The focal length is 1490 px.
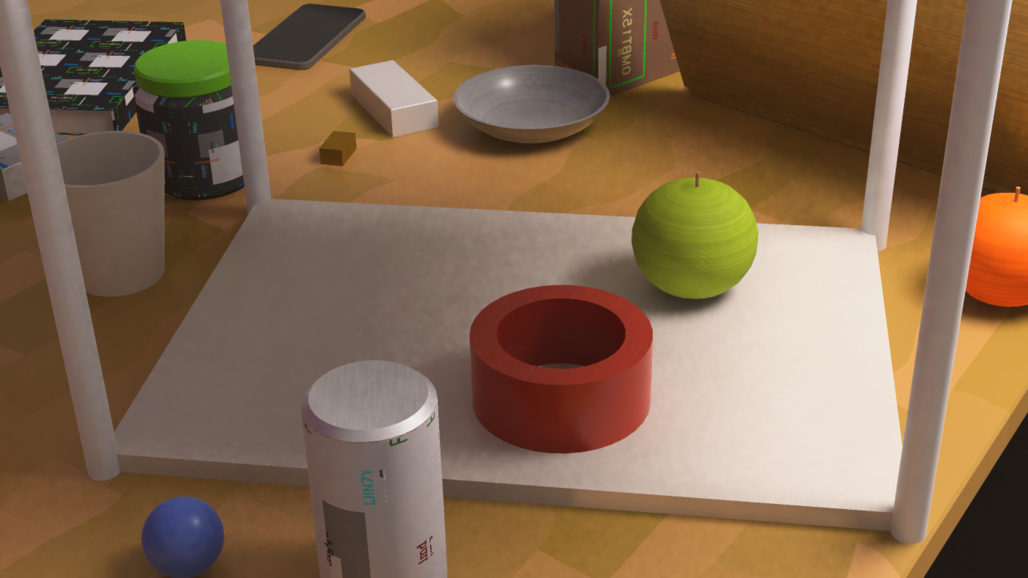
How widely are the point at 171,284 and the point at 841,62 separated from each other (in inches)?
20.87

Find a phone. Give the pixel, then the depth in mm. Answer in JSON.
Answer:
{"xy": [306, 36], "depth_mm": 1422}

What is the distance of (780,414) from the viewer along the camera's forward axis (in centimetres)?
88.0

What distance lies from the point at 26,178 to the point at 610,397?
13.21 inches

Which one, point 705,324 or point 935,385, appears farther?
point 705,324

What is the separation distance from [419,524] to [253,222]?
427 millimetres

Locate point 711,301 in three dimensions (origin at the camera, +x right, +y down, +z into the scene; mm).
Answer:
(132, 8, 990)

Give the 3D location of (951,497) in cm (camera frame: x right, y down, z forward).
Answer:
(24.5, 11.7, 83.2)

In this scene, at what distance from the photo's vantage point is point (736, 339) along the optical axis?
3.115 feet

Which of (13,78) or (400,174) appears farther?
(400,174)

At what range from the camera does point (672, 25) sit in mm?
1248

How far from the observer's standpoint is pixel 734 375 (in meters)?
0.92

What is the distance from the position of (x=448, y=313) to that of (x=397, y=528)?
280 mm

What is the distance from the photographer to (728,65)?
4.067ft

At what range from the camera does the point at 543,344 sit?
0.92m

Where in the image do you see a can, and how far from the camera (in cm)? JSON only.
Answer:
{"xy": [375, 472], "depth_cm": 70.2}

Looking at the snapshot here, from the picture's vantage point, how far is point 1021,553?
1.70 meters

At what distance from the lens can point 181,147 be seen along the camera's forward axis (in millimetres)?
1126
